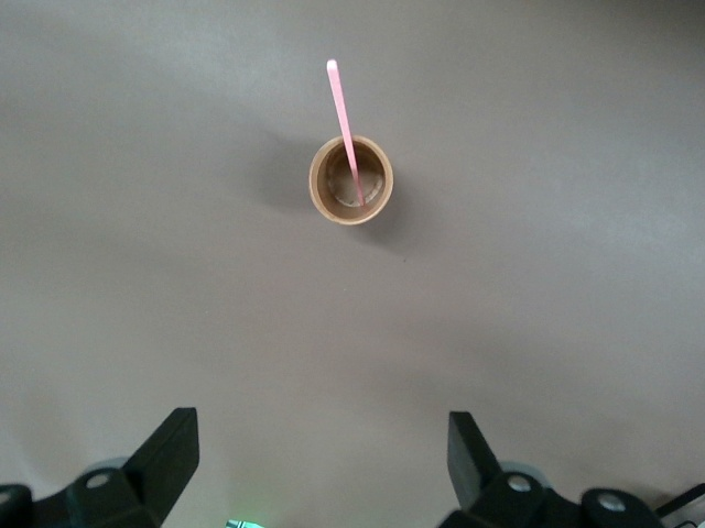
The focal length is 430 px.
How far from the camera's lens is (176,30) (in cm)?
49.5

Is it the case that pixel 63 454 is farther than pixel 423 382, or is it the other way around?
pixel 63 454

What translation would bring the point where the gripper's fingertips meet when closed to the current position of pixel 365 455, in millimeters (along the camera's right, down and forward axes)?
(25, 213, 444)

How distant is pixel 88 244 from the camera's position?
554mm

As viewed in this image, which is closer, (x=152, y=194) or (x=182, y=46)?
(x=182, y=46)

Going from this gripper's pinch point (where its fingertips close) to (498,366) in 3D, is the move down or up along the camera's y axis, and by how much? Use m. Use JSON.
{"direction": "down", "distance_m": 0.076}

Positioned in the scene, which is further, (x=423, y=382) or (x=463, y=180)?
(x=423, y=382)

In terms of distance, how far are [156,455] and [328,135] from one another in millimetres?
450

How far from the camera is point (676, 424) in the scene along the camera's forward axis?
58.1 cm

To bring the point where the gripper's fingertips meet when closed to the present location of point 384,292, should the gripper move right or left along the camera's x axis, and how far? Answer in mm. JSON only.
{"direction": "right", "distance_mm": 49}

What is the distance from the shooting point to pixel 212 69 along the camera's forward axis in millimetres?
503

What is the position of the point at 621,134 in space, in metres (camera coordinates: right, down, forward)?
(0.318, -0.156, 0.503)

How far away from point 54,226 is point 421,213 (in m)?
0.47

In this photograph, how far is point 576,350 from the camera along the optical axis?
563 mm

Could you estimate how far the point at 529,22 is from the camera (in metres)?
0.48

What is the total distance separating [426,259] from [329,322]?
0.15 metres

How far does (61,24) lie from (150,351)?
0.42m

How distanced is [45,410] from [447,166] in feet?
2.15

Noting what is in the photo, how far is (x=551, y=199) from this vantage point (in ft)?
1.71

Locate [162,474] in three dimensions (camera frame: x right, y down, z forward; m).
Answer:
(-0.055, 0.060, 0.121)

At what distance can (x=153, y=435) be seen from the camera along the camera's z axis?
12.8 cm

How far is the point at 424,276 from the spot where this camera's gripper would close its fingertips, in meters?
0.40

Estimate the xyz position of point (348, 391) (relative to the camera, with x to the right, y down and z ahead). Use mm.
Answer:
(-9, 173, 586)

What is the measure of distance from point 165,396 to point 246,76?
443 millimetres

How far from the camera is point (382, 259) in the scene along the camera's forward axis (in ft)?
1.79
